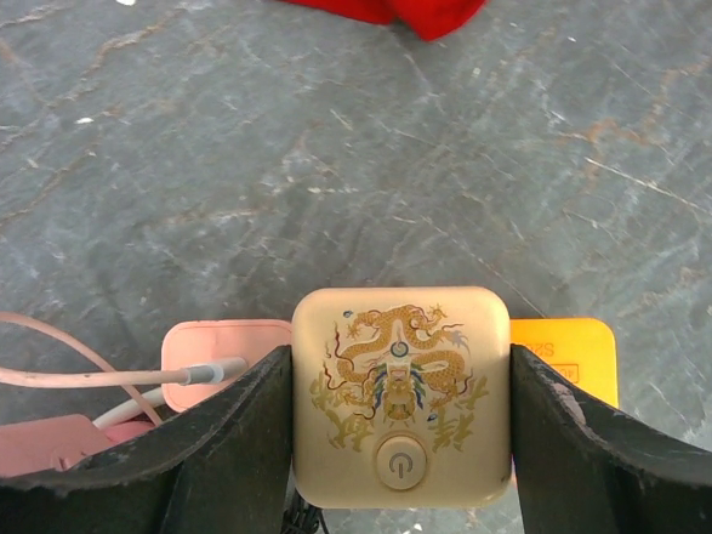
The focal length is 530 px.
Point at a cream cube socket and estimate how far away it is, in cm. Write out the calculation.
Pixel: (399, 351)
Edge pixels: (401, 288), (401, 506)
Span in pixels = 506 - 288 = 218 px
True span: about 5.6 cm
Distance from the camera = focal length * true span / span in pixels = 530 * 5.6 / 218 = 13.6 cm
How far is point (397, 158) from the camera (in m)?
0.236
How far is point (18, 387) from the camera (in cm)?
21.4
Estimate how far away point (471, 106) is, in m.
0.241
